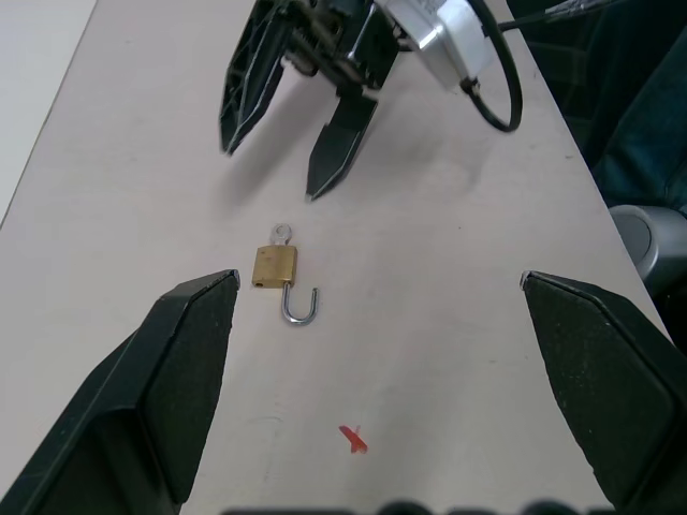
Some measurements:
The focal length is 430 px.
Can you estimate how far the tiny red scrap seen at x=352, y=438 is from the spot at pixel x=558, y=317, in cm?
12.6 cm.
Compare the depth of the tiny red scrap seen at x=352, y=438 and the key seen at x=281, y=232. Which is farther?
The key.
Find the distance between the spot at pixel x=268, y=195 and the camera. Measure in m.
0.261 m.
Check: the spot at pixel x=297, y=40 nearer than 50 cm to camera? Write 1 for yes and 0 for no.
1
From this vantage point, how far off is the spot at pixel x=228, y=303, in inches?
3.8 in.
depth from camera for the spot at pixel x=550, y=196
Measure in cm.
26.1 cm.
